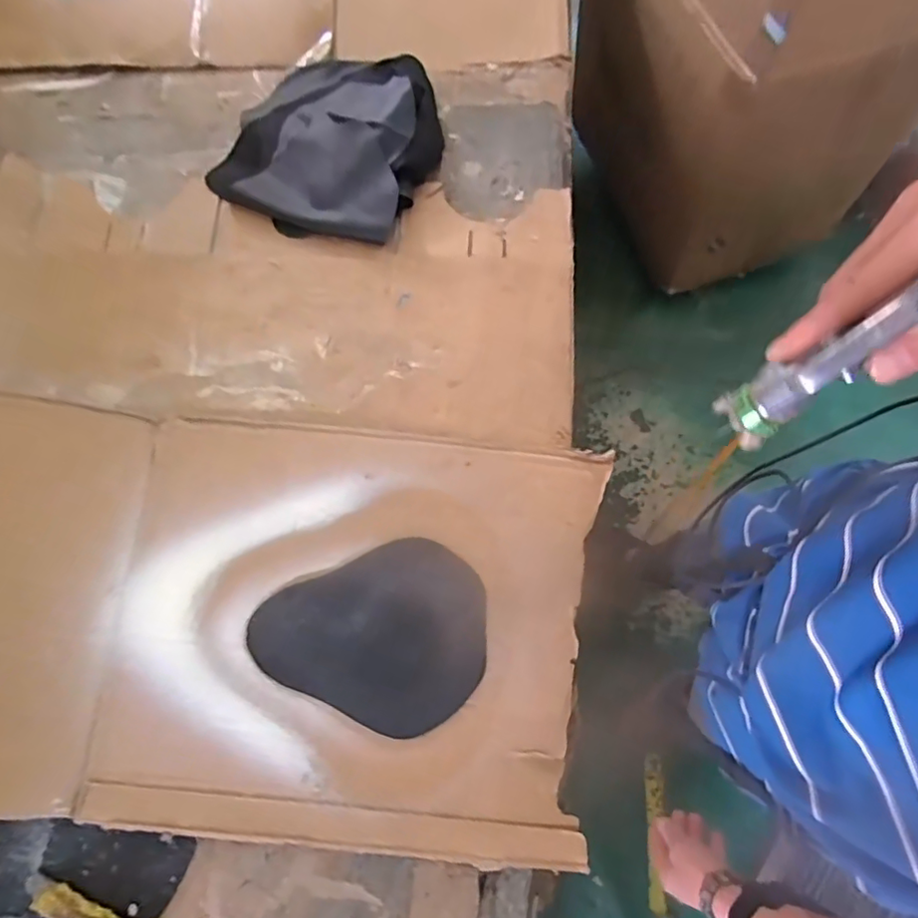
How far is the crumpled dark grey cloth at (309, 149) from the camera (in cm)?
76.5
